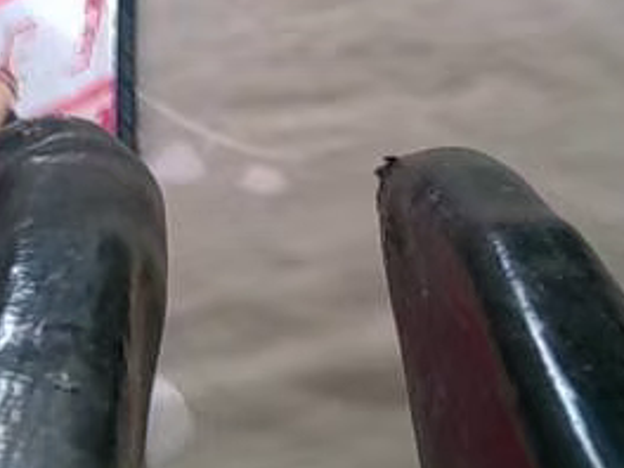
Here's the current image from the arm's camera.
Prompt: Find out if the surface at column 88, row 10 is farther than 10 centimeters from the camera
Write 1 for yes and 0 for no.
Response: 1

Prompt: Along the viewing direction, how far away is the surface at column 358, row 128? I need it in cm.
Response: 24.2

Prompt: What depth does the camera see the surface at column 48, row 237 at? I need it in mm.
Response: 69

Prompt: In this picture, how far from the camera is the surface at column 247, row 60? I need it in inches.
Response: 10.1

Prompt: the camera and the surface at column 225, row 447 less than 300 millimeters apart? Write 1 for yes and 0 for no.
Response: 1

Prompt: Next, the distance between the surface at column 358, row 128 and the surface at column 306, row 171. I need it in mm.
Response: 18

